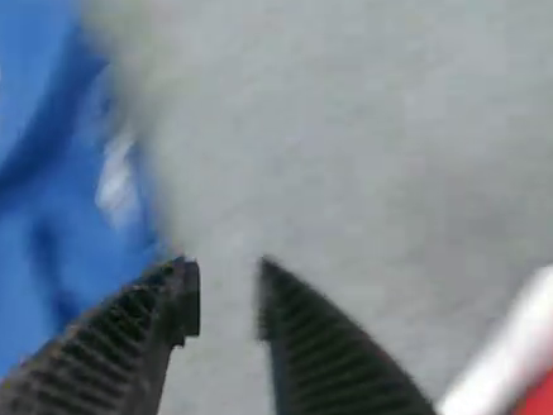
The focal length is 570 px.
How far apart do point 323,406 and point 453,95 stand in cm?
21.4

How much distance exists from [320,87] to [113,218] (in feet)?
0.365

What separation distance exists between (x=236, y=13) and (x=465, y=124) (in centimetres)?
11.8

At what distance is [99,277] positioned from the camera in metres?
0.252

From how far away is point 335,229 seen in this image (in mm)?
266

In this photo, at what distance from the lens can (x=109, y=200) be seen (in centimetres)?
25.3

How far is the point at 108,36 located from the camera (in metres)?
0.251

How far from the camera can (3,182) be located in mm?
242

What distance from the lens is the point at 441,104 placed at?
27.1 cm

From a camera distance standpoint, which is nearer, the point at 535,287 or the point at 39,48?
the point at 39,48

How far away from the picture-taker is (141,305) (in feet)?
0.366

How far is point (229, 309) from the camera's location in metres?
0.262

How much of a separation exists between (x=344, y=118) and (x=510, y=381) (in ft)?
0.452

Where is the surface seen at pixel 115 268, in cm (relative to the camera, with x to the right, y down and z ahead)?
(-7.2, 2.7, 25.3)

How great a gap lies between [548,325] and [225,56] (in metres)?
0.188

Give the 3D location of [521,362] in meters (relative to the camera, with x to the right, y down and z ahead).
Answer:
(0.108, 0.068, 0.266)

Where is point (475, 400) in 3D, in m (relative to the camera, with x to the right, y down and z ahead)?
(0.088, 0.085, 0.266)

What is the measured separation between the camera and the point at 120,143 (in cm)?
25.2

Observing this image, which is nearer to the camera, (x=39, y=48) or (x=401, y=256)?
(x=39, y=48)

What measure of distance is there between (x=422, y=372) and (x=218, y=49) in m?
0.174
